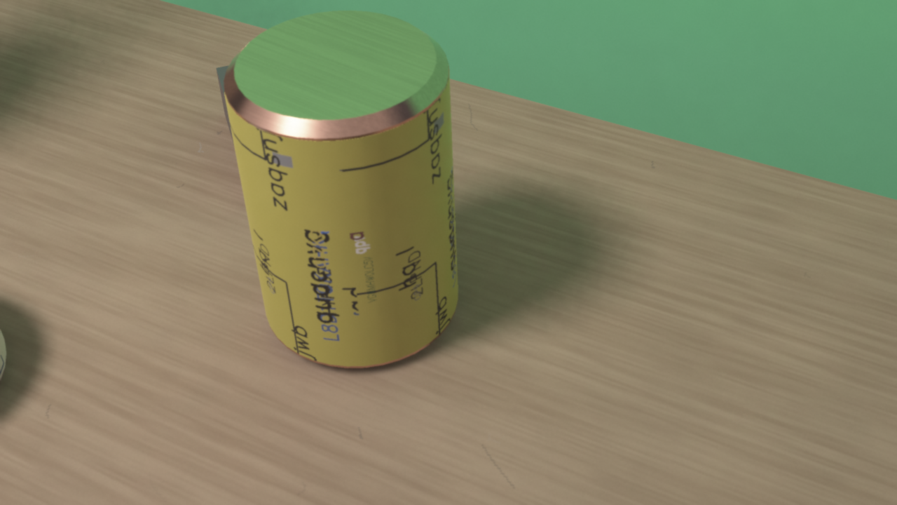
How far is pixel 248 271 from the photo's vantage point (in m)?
0.477

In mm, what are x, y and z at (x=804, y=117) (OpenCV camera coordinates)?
(181, -68, 602)

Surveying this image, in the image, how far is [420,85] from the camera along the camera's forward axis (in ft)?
1.233

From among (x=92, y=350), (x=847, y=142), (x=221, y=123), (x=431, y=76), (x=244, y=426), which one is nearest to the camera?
(x=431, y=76)

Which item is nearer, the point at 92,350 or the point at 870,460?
the point at 870,460

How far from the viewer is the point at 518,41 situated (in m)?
0.661

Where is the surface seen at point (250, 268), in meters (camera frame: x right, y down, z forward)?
(-0.080, 0.006, 0.479)

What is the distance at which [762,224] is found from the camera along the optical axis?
0.489 metres

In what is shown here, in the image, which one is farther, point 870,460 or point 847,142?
point 847,142

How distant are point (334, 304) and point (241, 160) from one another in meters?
0.059

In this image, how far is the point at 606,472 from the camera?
0.396 metres

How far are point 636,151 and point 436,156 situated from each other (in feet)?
0.539

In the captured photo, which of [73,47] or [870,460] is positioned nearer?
[870,460]

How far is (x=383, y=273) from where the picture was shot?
40.3cm

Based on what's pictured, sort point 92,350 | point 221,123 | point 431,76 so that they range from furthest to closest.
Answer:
point 221,123 → point 92,350 → point 431,76

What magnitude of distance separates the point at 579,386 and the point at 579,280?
56mm

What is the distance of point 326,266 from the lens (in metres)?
0.398

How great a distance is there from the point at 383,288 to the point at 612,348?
92 millimetres

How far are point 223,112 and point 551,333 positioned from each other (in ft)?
0.689

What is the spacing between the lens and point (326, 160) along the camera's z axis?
1.208 feet

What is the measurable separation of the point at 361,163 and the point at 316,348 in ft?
0.285

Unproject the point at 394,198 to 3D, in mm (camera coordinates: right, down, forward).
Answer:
(-18, -17, 384)

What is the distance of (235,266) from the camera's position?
48.0cm
